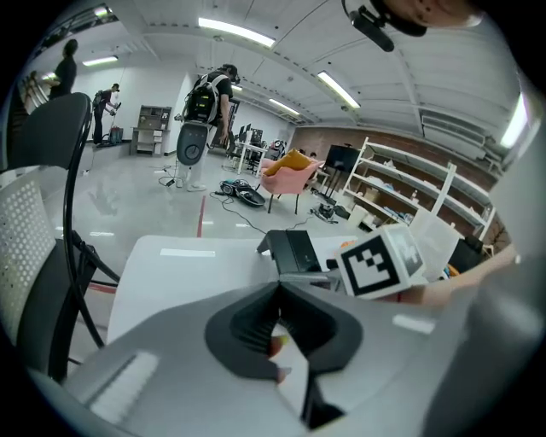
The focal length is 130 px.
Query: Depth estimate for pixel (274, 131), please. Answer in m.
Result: about 5.23 metres
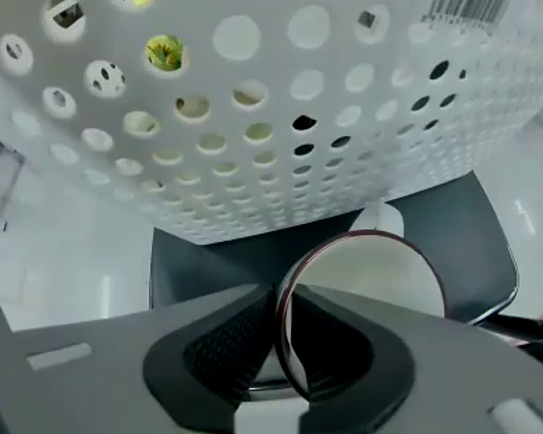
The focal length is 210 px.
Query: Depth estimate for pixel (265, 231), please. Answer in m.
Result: about 0.18 metres
